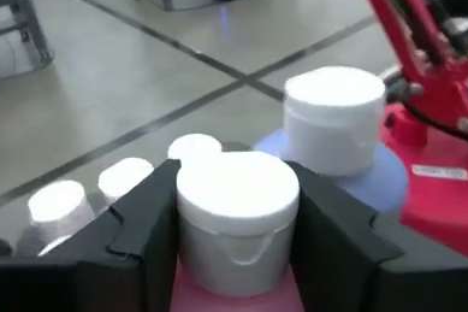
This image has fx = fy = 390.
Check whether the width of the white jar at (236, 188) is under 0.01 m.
No
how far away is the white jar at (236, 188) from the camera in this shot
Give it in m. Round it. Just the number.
0.08
